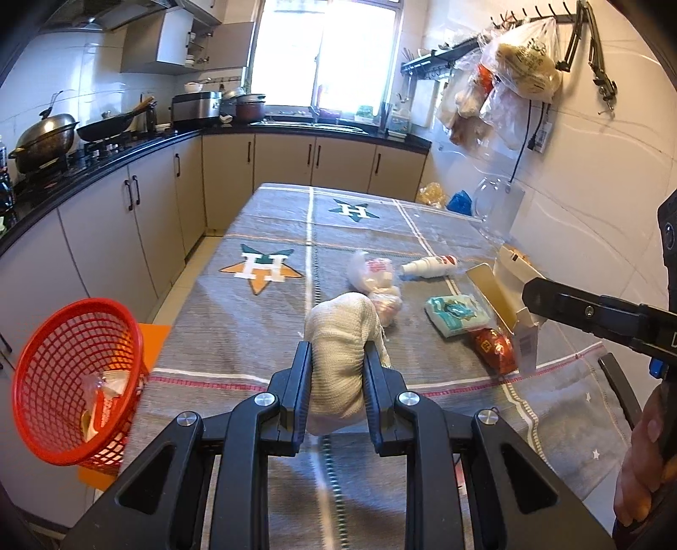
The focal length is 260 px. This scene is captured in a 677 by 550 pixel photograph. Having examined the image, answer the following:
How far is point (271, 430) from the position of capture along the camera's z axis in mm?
69

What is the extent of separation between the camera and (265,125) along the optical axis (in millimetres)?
1387

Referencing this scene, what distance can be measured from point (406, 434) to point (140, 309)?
124.0 cm

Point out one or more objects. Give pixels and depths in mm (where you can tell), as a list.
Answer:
- wadded white cloth [341, 339]: 106 mm
- red mesh basket [64, 381]

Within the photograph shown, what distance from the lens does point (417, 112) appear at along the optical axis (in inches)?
59.13

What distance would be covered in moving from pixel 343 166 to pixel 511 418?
155.7 centimetres

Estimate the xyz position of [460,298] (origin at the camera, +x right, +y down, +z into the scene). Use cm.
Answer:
(15.8, 2.2, 30.7)

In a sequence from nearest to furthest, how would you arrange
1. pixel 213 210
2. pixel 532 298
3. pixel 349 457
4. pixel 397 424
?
pixel 397 424, pixel 532 298, pixel 349 457, pixel 213 210

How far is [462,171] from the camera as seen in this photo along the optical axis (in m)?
1.078

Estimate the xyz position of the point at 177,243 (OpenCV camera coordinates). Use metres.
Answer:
(-0.896, -0.210, 1.260)

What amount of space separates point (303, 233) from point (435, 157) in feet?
4.322

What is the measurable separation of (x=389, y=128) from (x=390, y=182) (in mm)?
566

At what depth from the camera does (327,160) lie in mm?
1462

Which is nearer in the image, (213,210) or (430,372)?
(430,372)

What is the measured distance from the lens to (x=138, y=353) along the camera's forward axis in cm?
17.8

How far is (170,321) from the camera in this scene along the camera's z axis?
3.530 feet

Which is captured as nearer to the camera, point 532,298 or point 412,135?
point 532,298

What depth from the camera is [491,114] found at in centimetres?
64.9
